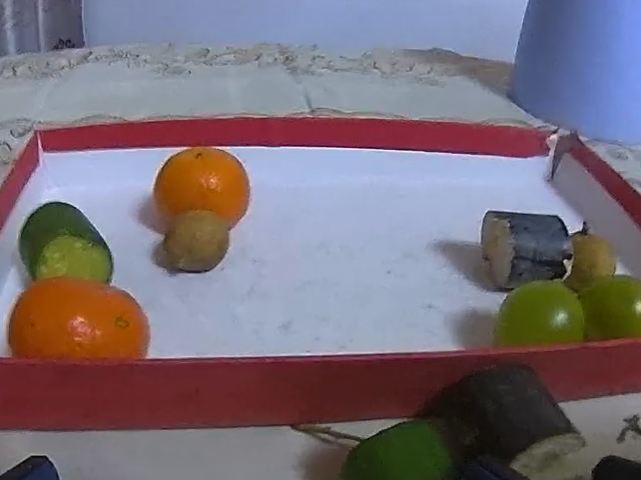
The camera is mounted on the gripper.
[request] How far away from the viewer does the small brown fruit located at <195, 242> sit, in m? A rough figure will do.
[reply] 0.25 meters
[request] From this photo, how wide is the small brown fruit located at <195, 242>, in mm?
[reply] 26 millimeters
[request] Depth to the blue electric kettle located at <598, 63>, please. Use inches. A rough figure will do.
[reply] 17 inches
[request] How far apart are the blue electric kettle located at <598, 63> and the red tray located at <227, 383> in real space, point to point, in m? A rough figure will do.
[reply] 0.46 meters
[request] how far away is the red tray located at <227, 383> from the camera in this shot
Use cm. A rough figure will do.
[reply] 18 centimeters
